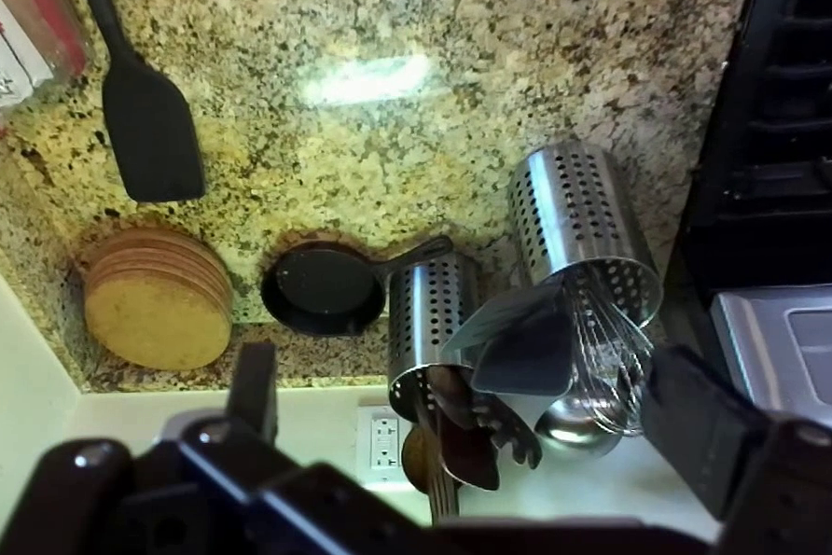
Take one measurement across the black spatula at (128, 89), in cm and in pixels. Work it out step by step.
True size ≈ 7.5 cm
Edges: (102, 96), (169, 80)
Apparent size = √((169 − 102)² + (96 − 80)²) = 69 px
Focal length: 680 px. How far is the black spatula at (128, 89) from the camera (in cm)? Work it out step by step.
Depth = focal length × true size / apparent size = 680 × 7.5 / 69 = 73.9 cm
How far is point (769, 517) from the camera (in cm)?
8.9
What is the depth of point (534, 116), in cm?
70.2
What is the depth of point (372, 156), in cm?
75.4
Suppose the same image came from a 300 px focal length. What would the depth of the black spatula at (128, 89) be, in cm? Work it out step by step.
Depth = focal length × true size / apparent size = 300 × 7.5 / 69 = 32.6 cm
